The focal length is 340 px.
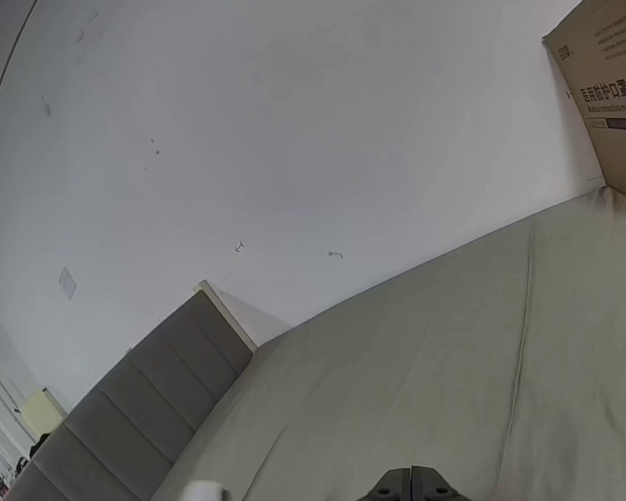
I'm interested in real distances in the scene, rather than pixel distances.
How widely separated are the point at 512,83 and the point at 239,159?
929 mm

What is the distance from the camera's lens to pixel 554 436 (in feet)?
0.848

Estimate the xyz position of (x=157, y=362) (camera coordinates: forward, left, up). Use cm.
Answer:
(110.0, 56.4, -35.1)

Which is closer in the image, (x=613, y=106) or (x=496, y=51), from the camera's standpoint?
(x=613, y=106)

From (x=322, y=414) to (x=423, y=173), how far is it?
2.505 feet

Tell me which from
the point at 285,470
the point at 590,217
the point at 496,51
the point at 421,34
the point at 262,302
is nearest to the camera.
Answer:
the point at 285,470

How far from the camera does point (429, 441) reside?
1.245 ft

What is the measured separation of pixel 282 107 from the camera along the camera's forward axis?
44.11 inches

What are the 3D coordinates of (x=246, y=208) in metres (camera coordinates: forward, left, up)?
(1.296, 0.253, 0.162)

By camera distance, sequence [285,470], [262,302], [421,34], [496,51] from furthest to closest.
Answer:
1. [262,302]
2. [421,34]
3. [496,51]
4. [285,470]

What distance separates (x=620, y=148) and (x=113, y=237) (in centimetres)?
204.3

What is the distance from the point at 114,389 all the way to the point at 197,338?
40.3 cm

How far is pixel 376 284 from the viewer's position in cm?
119.6

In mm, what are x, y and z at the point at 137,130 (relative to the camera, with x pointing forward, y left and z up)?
(1369, 782, 547)

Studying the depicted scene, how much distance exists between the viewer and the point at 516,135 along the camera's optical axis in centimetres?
87.2

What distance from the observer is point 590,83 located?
23.37 inches

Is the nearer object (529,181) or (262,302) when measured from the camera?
(529,181)

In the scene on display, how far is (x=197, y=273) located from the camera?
1495 mm

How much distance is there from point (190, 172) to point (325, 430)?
1.123 m

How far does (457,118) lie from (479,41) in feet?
0.835

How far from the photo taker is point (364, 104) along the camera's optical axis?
1.021 meters

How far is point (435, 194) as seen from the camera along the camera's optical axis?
40.32 inches

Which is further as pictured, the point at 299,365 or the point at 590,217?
the point at 299,365
